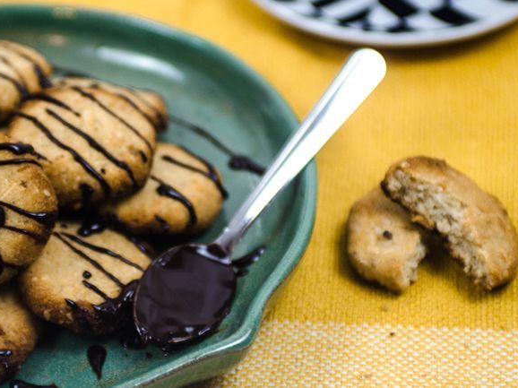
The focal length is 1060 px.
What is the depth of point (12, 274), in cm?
31.3
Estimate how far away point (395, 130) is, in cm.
39.6
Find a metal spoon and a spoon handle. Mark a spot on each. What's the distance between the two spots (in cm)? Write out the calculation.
Metal spoon: at (209, 266), depth ≈ 33.2 cm
Spoon handle: at (309, 136), depth ≈ 34.2 cm
Gap across the image ≈ 5.3 cm
Depth gap = 34.2 − 33.2 = 1.0 cm
Distance = √(gap across the image² + depth gap²) = √(5.3² + 1.0²) = 5.4 cm
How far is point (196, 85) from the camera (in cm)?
40.2
